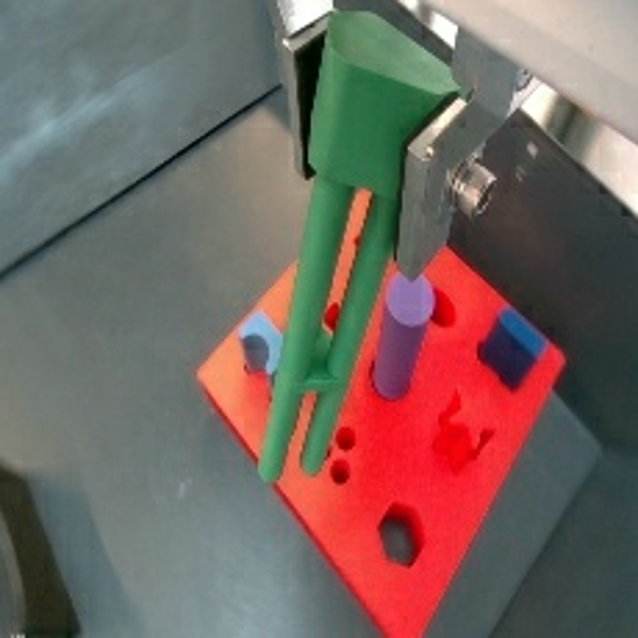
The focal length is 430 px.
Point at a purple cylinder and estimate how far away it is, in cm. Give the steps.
Position in the image: (409, 303)
Opposite edges: (382, 334), (420, 340)
Size in the image = √((420 - 382)² + (340 - 334)²) = 38 px
Physical size ≈ 2.6 cm
Depth = focal length × physical size / size in the image = 430 × 2.6 / 38 = 29.4 cm
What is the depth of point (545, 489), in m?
0.39
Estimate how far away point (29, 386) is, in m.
0.41
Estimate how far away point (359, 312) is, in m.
0.17
